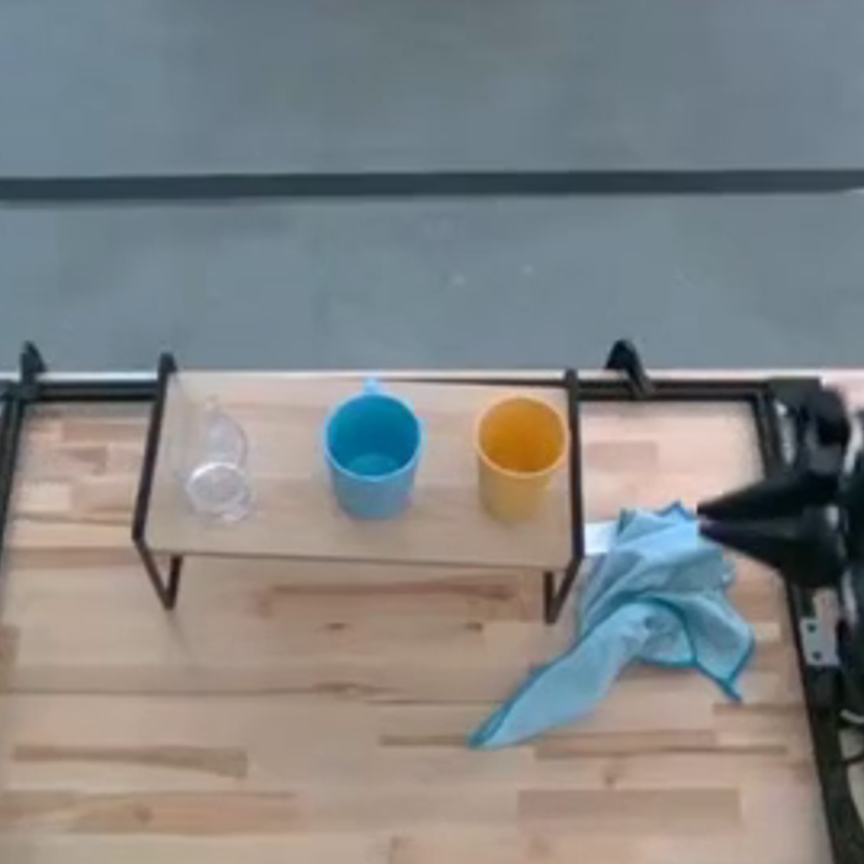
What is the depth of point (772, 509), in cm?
65.5
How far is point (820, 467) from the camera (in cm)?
63.6
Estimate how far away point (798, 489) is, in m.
0.641
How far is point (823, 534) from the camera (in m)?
0.596
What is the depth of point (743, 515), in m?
0.659
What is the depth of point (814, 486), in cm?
64.3
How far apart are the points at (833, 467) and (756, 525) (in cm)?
6.2
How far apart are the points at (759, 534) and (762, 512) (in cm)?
3.8
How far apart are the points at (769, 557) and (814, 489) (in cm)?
5.3
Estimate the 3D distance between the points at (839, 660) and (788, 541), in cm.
7.6
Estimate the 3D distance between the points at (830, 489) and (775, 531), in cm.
5.7
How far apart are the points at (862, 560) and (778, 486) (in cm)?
8.1
